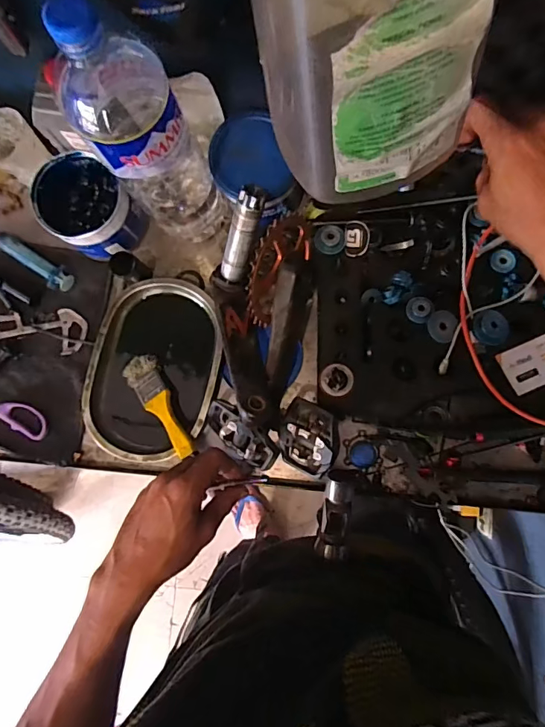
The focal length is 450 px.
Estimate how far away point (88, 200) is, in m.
0.510
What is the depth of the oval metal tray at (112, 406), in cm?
56.7
